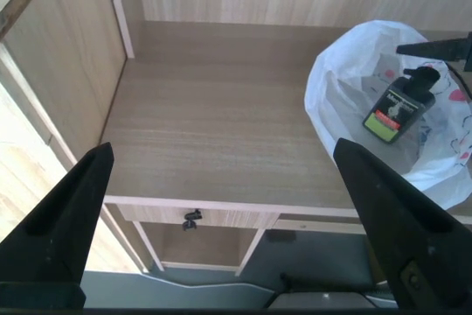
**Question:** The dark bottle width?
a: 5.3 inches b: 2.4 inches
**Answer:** b: 2.4 inches

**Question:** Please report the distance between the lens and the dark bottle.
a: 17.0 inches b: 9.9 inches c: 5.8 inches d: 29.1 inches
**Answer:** a: 17.0 inches

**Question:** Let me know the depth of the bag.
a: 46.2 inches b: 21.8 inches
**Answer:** b: 21.8 inches

